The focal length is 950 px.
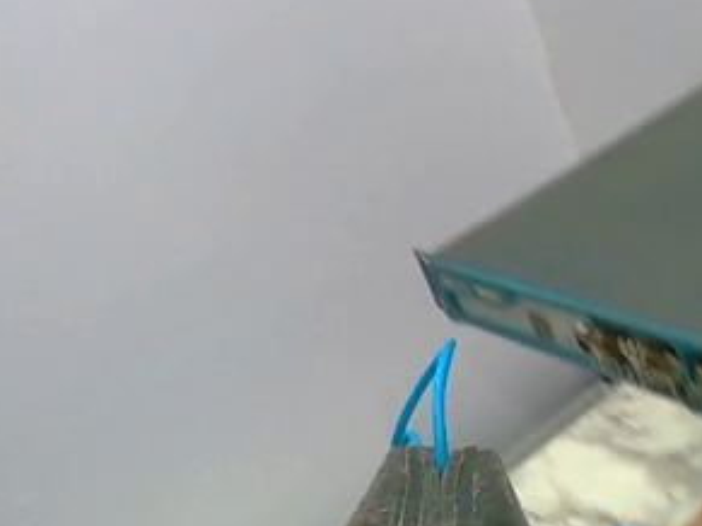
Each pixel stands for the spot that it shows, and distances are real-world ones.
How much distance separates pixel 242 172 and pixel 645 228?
0.336 m

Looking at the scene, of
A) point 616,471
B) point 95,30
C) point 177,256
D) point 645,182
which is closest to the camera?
point 645,182

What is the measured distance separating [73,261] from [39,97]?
11.0 cm

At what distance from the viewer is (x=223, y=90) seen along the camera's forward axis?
70.8 cm

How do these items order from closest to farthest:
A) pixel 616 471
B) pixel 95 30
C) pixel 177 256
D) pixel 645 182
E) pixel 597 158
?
pixel 645 182 < pixel 597 158 < pixel 95 30 < pixel 177 256 < pixel 616 471

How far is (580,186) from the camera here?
57.3 cm

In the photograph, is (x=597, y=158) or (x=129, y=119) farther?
(x=129, y=119)

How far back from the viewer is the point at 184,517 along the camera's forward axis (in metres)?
0.757

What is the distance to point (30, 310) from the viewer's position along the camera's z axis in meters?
0.676

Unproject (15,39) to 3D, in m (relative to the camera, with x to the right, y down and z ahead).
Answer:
(-0.207, -0.138, 0.641)

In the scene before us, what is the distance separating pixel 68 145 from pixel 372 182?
23.1cm

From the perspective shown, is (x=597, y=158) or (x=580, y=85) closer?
(x=597, y=158)

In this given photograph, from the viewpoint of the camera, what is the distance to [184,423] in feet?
2.434

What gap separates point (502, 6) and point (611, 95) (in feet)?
0.385

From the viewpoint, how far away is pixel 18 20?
0.640m

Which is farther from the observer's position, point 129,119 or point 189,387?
point 189,387

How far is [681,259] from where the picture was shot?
44.2 cm

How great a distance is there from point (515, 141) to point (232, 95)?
258 mm

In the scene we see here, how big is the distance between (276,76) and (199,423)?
0.269m

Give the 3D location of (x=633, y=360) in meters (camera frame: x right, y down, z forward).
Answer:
(0.130, 0.045, 0.422)

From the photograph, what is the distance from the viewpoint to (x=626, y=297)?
0.432 metres

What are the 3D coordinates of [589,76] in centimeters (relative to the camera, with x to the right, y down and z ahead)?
(20.3, -15.9, 79.8)

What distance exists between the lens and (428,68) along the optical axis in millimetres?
780
